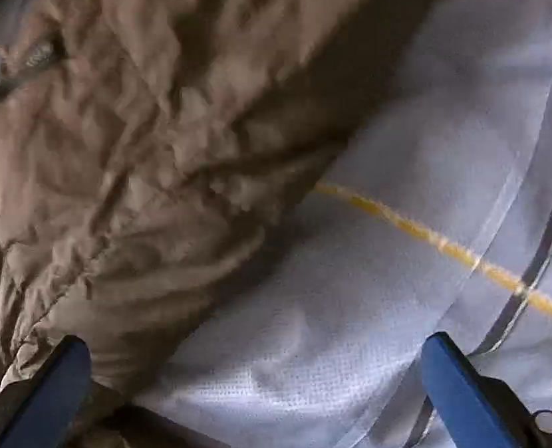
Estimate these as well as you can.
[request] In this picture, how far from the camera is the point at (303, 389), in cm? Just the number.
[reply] 15.1
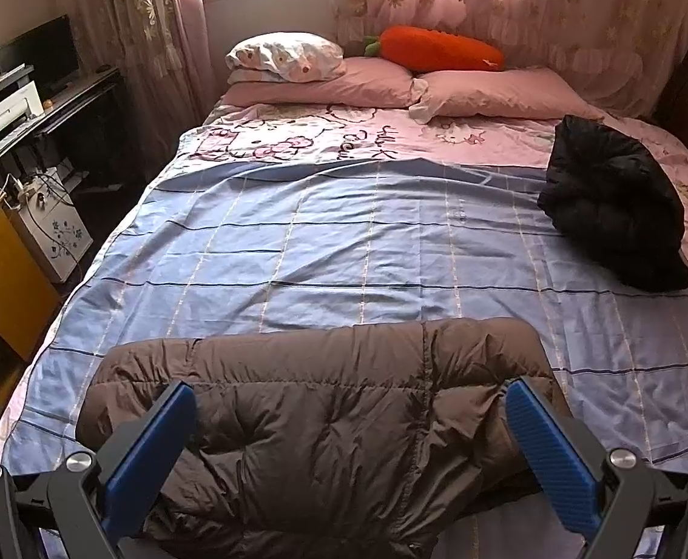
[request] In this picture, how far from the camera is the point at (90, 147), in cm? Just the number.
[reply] 153.5
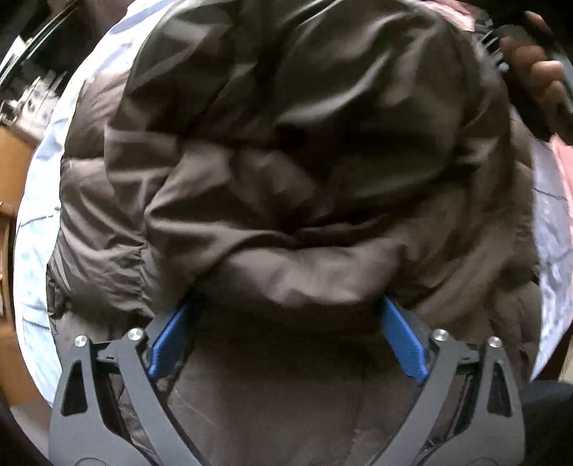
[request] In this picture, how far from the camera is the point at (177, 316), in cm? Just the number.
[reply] 8.2
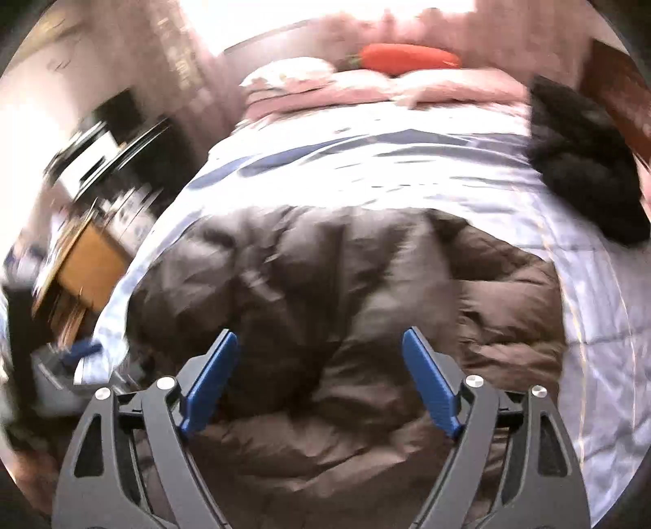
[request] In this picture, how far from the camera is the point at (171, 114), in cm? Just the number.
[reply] 129.3
